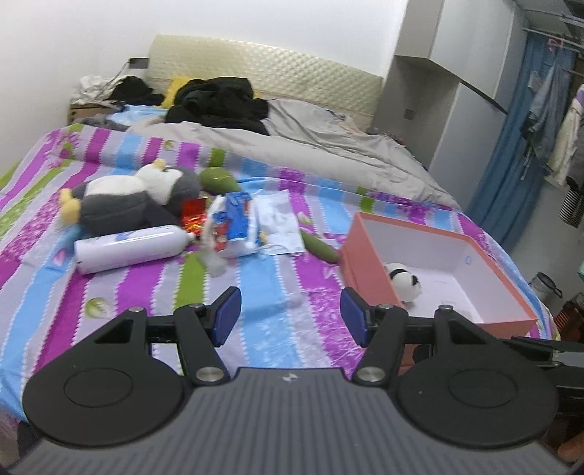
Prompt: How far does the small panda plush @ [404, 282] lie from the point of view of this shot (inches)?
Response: about 18.8 inches

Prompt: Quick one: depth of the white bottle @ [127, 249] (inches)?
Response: about 15.9 inches

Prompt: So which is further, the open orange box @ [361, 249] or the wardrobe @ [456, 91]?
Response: the wardrobe

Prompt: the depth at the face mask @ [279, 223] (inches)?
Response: about 23.8 inches

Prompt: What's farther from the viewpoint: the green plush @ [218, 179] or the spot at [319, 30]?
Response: the spot at [319, 30]

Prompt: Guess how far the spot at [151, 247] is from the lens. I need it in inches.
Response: about 17.2 inches

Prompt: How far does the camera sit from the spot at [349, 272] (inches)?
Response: about 20.3 inches

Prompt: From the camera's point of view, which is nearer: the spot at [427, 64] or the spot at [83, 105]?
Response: the spot at [83, 105]

